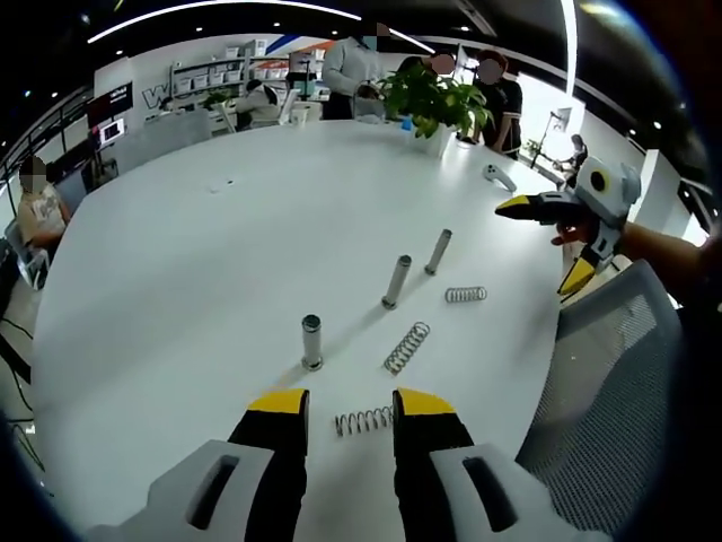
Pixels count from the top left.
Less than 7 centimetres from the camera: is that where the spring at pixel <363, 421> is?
no
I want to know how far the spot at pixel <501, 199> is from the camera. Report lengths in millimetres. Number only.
529
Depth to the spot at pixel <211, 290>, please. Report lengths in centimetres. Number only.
21.5
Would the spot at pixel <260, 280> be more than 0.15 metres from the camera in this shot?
yes
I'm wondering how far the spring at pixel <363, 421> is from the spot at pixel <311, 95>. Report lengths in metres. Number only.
4.358
